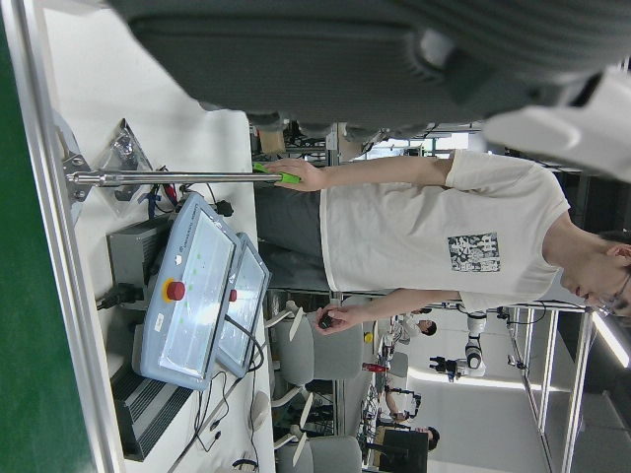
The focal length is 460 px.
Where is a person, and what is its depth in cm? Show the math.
Pixel: (394, 227)
Edge pixels: (440, 158), (446, 299)
Span in the image = √((446 - 440)² + (299 - 158)²) = 141 px
Physical span ≈ 38.0 cm
Depth = focal length · physical span / span in the image = 460 · 38.0 / 141 = 124.0 cm
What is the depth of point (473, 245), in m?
1.086
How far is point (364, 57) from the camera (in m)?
0.078
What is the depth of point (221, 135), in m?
1.041
